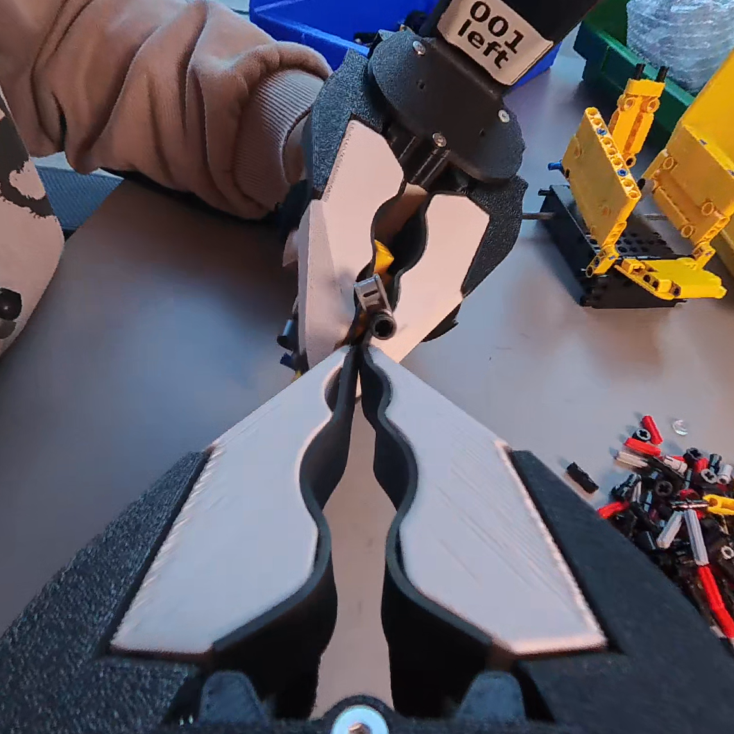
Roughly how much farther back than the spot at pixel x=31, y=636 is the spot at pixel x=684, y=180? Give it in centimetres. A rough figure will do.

Close to 27 cm.

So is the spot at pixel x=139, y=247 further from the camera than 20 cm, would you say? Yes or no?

yes

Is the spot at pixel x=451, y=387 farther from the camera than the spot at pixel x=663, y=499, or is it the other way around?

The more distant is the spot at pixel x=451, y=387.

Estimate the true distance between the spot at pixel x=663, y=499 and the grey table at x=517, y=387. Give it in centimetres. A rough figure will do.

Estimated: 9 cm.

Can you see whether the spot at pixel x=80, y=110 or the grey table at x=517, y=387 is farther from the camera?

I think the spot at pixel x=80, y=110.

